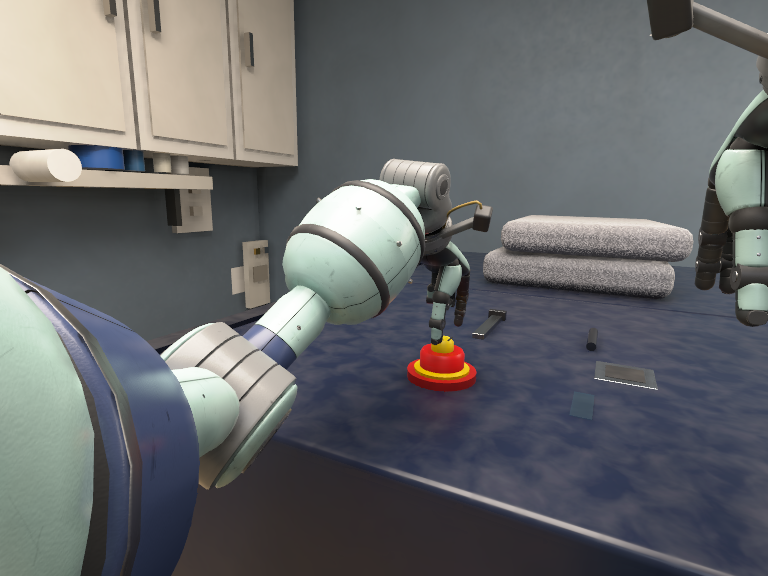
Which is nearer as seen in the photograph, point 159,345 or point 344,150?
point 159,345

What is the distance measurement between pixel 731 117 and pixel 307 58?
2116mm

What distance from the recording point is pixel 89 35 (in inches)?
61.27

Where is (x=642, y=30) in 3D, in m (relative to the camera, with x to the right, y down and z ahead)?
(1.079, -1.075, 1.846)

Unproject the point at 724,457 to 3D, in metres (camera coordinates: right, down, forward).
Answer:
(0.349, 0.174, 0.454)

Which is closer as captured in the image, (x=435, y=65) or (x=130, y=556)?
(x=130, y=556)

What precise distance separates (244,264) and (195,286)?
14.52 inches

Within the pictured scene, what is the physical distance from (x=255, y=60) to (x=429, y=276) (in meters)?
1.60

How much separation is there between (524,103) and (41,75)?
1910 mm

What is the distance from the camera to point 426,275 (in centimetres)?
148.1

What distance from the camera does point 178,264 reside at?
2446 millimetres

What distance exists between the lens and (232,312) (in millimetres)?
2842

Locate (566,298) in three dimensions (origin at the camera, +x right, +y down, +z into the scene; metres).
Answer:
(0.481, 0.028, 1.166)

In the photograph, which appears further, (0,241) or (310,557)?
(0,241)

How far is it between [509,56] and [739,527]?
7.170ft

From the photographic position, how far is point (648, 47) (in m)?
1.85

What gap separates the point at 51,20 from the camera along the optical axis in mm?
1450

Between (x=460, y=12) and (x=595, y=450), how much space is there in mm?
2279

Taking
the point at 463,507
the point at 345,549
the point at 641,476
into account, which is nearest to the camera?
the point at 463,507

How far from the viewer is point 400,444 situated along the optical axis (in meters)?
0.47

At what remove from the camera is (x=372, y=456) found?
1.469 feet

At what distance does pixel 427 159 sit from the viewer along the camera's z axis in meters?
2.36

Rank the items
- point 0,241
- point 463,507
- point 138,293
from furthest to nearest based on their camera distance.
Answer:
point 138,293, point 0,241, point 463,507
